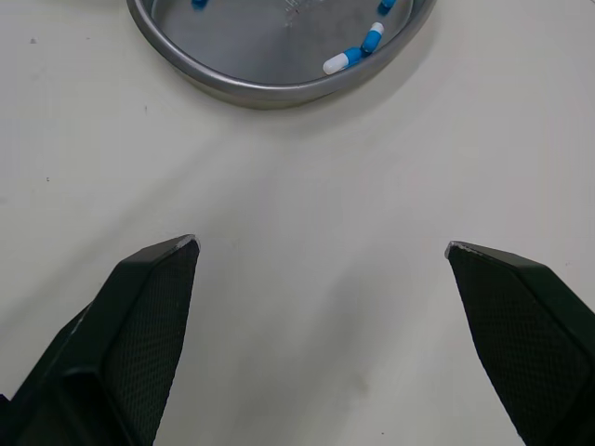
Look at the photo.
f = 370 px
- distance camera to pixel x=590, y=317: 0.061 metres.
- distance camera to pixel x=163, y=169: 0.158 metres.
- distance camera to pixel x=383, y=98: 0.187 metres.
- distance camera to pixel x=152, y=206: 0.153 metres.
- distance camera to pixel x=258, y=396: 0.136 metres.
